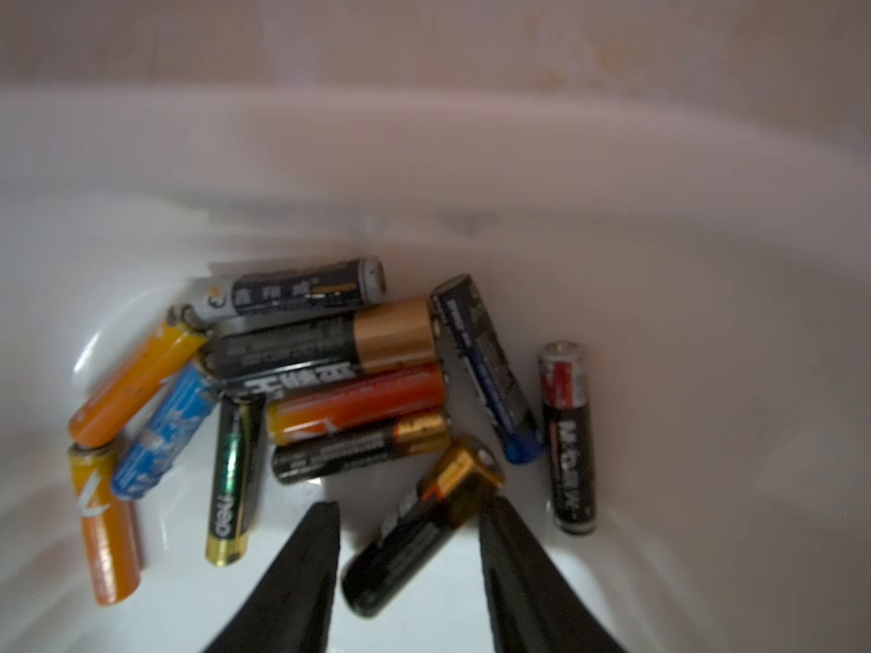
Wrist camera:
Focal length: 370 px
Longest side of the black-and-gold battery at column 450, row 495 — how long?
About 5.2 cm.
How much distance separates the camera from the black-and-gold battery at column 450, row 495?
About 8.7 cm.
